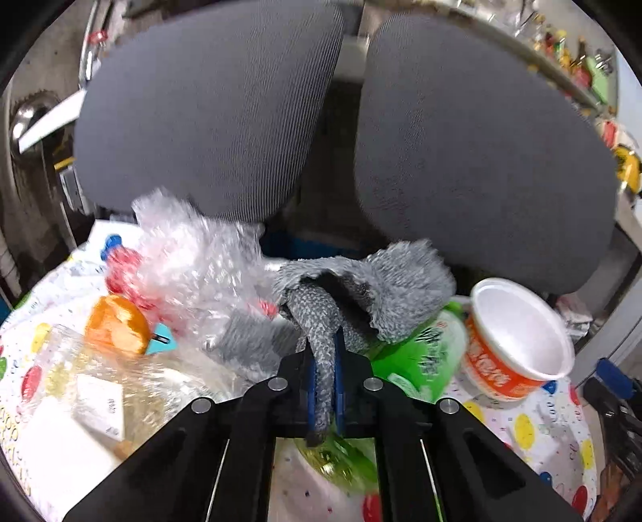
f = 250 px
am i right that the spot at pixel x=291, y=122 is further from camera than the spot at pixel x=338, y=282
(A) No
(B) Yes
(B) Yes
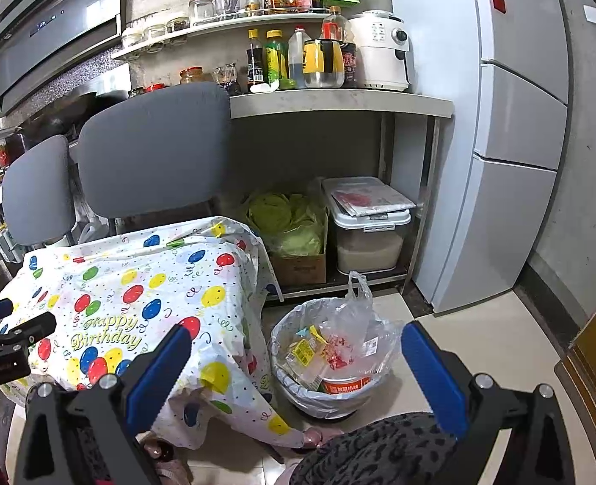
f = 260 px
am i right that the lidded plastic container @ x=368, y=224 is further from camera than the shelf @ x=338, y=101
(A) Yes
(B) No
(A) Yes
